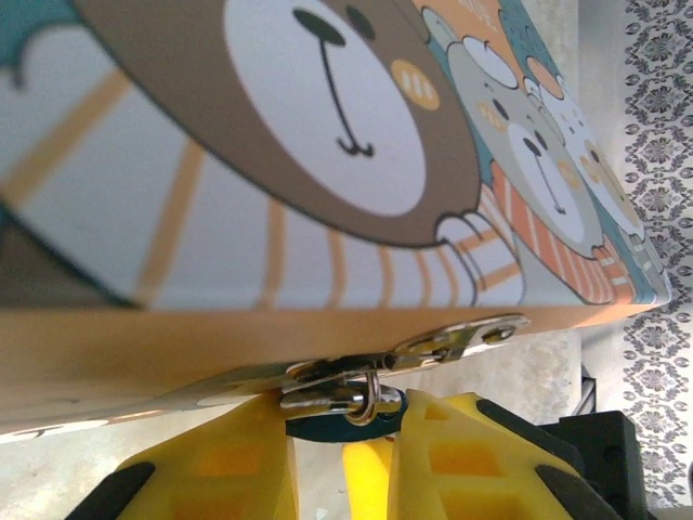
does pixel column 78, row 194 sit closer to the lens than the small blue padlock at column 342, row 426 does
yes
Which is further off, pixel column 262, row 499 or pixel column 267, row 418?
pixel column 267, row 418
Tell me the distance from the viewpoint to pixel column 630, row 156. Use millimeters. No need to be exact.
535
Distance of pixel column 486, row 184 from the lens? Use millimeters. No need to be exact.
68
